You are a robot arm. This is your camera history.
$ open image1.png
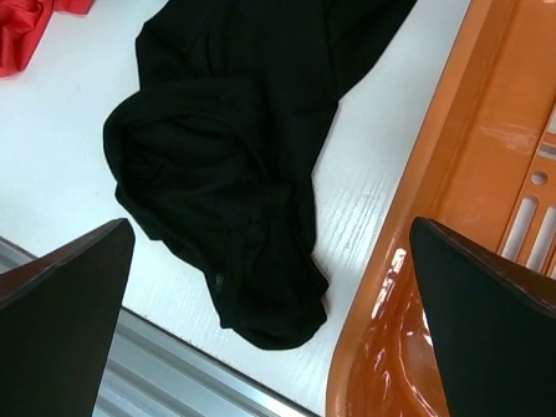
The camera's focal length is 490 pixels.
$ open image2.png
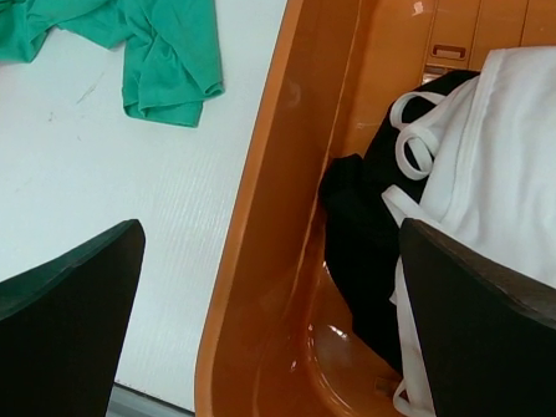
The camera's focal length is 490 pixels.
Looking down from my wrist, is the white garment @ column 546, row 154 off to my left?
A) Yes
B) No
B
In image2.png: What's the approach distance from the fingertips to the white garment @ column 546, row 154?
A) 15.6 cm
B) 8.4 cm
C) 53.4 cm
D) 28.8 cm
B
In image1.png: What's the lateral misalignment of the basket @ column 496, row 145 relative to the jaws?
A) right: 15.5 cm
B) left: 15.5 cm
A
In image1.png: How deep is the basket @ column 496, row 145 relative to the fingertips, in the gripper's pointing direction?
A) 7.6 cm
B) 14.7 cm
B
